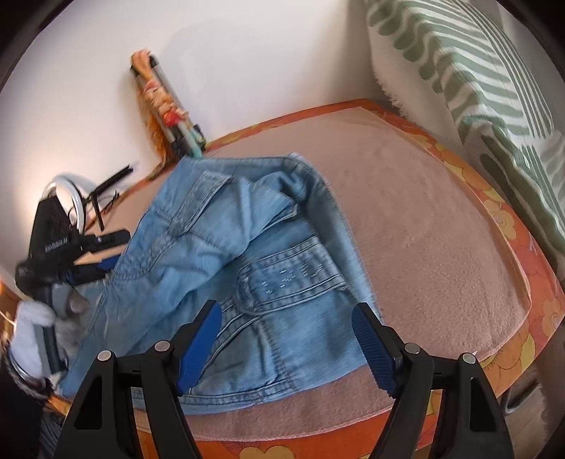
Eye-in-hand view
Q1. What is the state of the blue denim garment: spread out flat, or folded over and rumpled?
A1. Folded over and rumpled

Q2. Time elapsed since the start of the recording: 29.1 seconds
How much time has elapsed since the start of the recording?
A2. The time elapsed since the start of the recording is 29.1 seconds.

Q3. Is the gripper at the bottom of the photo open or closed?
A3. The gripper at the bottom of the photo is open.

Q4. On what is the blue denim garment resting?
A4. The blue denim garment is resting on a pinkish-tan surface with an orange patterned border.

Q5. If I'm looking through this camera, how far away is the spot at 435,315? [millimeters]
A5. 151

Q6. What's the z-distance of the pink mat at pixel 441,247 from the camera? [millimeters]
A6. 185

